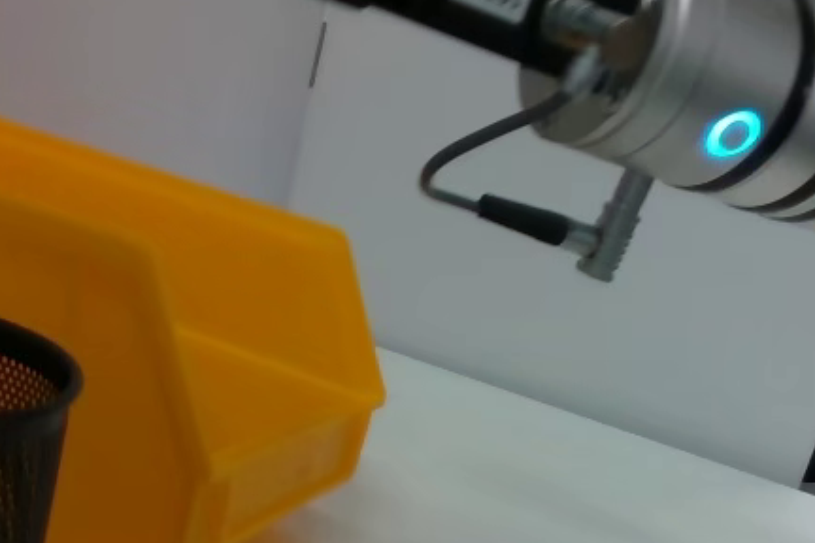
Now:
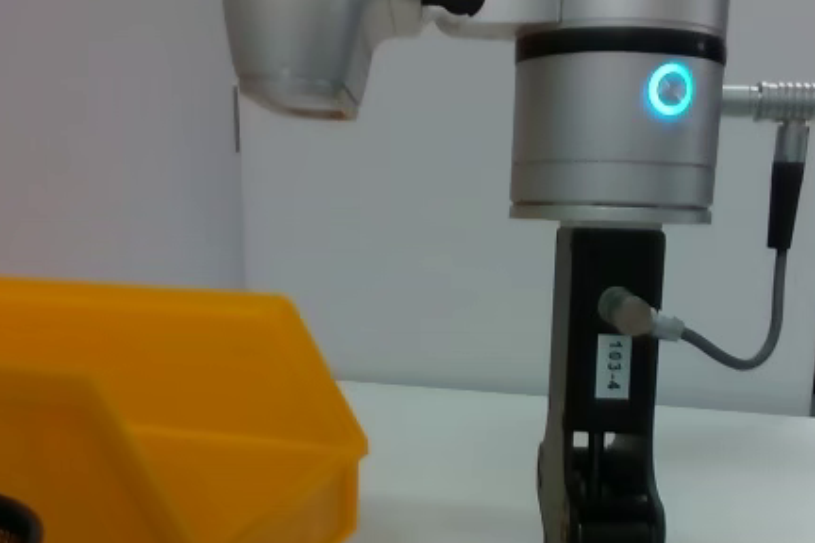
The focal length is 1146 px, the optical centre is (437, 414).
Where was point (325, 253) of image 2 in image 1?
[371, 210]
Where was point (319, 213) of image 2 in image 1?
[376, 170]
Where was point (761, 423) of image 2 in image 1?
[753, 484]
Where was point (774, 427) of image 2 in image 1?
[764, 490]
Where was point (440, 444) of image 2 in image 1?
[440, 422]
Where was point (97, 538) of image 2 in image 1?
[114, 413]
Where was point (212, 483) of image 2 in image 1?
[223, 396]
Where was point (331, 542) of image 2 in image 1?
[328, 482]
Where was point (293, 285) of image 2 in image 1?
hidden
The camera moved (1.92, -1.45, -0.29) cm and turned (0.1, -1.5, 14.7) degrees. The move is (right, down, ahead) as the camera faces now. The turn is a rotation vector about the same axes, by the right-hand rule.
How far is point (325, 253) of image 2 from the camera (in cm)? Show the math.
In image 1: (371, 210)
Lens distortion: small
Without the rotation = (371, 210) rotated by (-0.1, 1.5, -14.7) degrees = (352, 232)
Disparity in x = 352 - 325 = 27 px
Pixels from centre = 352 - 437 = -85 px
Depth = (focal length × move right - pixels from centre × move ahead) / disparity = (1146 × 1.92 - (-85) × (-0.29)) / 27 = (2200.32 - 24.65) / 27 = 2175.67 / 27 = 80.6 cm
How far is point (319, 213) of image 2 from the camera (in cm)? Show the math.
In image 1: (376, 170)
Lens distortion: small
Without the rotation = (376, 170) rotated by (-0.1, 1.5, -14.7) degrees = (346, 192)
Disparity in x = 346 - 319 = 27 px
Pixels from centre = 346 - 437 = -91 px
Depth = (focal length × move right - pixels from centre × move ahead) / disparity = (1146 × 1.92 - (-91) × (-0.29)) / 27 = (2200.32 - 26.39) / 27 = 2173.93 / 27 = 80.5 cm
